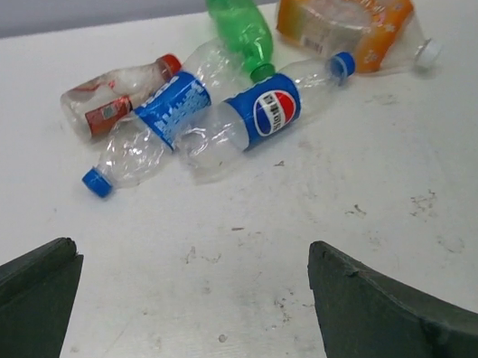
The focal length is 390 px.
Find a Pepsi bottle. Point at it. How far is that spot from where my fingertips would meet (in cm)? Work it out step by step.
Where the fingertips would meet: pixel (191, 247), depth ≈ 14.9 cm
Pepsi bottle: pixel (293, 94), depth ≈ 41.9 cm
Forward = object depth − fingertip depth = 41.9 − 14.9 = 27.0 cm
Right of the fingertips ≈ 10.0 cm
Down from the fingertips ≈ -13.3 cm
Straight-line distance = √(forward² + right² + down²) = √(27.0² + 10.0² + (-13.3)²) = 31.7 cm
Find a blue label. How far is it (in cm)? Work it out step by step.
Location: (179, 100)
Edge pixels: (152, 130), (200, 82)
Size in pixels = √((200 − 152)² + (130 − 82)²) = 68 px
Actual size ≈ 7.5 cm
Depth = focal length × actual size / size in pixels = 390 × 7.5 / 68 = 43.0 cm
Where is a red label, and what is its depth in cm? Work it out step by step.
Location: (101, 117)
Edge pixels: (89, 126), (131, 106)
Size in pixels = √((131 − 89)² + (126 − 106)²) = 47 px
Actual size ≈ 5.3 cm
Depth = focal length × actual size / size in pixels = 390 × 5.3 / 47 = 44.0 cm
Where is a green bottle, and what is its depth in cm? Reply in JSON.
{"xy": [234, 13], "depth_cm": 48.6}
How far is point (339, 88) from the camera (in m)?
0.483
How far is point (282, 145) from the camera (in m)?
0.450
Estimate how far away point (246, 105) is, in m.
0.410
